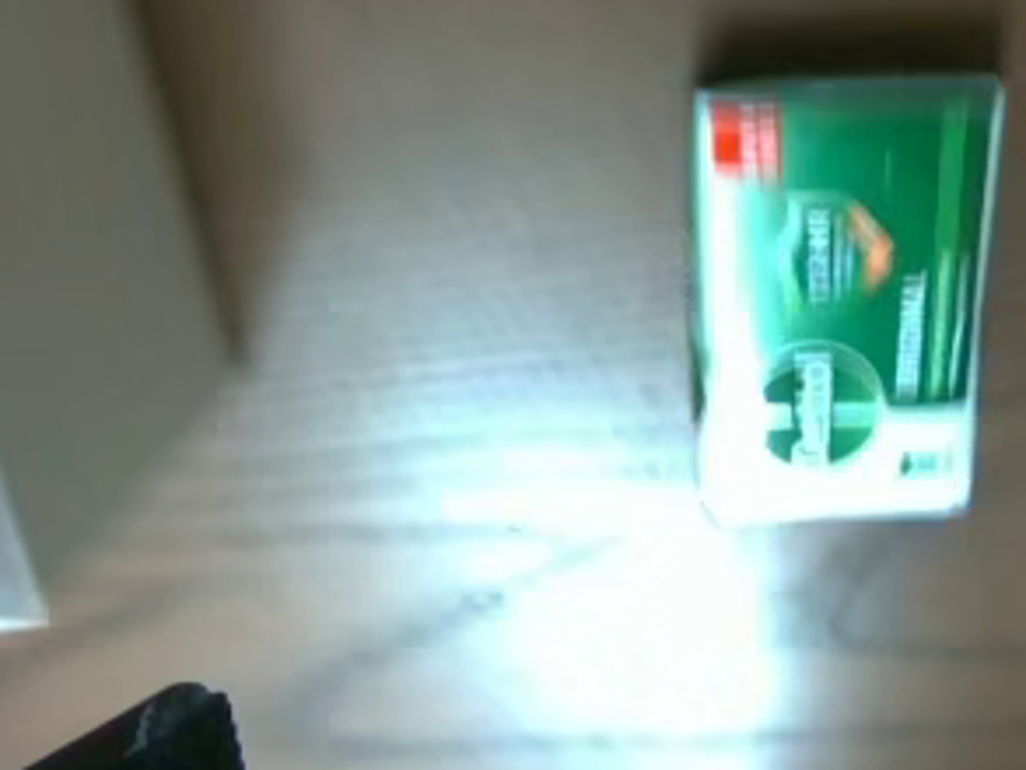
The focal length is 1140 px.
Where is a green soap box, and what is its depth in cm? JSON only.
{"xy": [849, 166], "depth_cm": 20.4}
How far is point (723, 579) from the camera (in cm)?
27.1
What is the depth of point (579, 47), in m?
0.22
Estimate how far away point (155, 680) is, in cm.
28.7
